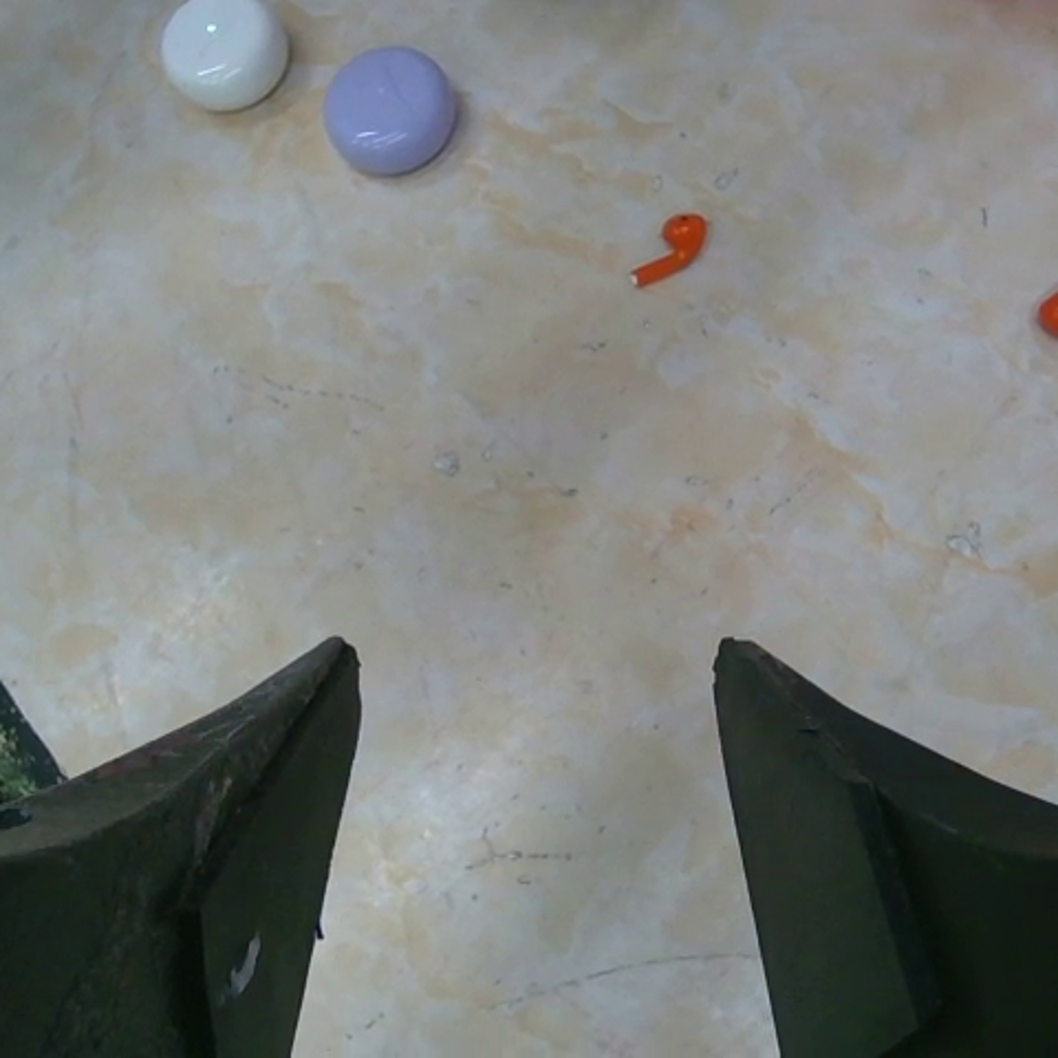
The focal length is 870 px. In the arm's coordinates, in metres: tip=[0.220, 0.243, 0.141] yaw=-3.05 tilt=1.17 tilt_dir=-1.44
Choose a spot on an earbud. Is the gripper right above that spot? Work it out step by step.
Earbud: at (684, 232)
Where the gripper would land: (587, 720)
Error right in the image ≈ 0.036 m
Error up in the image ≈ 0.165 m
Image right, in the arm's axes = (cos(yaw), sin(yaw)) = (cos(-3.05), sin(-3.05)) = (-0.996, -0.091)
Image up, in the arm's axes = (-sin(yaw), cos(yaw)) = (0.091, -0.996)
Move = error right × image right + error up × image up = 0.036 × (-0.996, -0.091) + 0.165 × (0.091, -0.996) = (-0.021, -0.168) m
Goal = tip + move = (0.220, 0.243) + (-0.021, -0.168) = (0.199, 0.075) m
Length of the move = √((-0.021)² + (-0.168)²) = 0.169 m
Lined up (within 0.02 m)? 0.169 ≥ 0.02, so no
